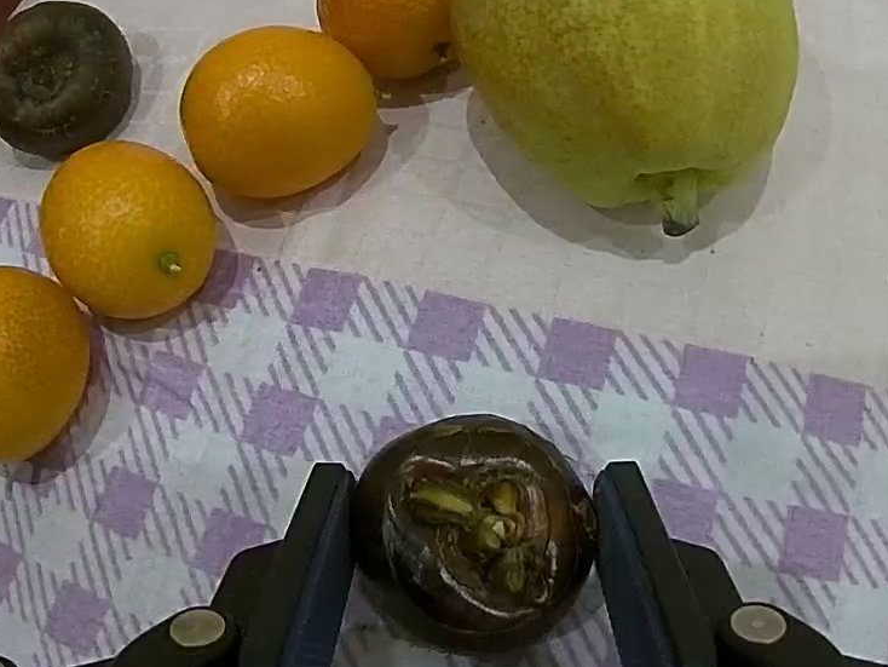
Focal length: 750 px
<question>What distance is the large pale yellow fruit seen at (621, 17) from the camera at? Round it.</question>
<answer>~11 cm</answer>
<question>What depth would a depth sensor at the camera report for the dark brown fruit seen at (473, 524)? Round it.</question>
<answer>~11 cm</answer>
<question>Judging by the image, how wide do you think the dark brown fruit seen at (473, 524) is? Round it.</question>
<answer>~4 cm</answer>
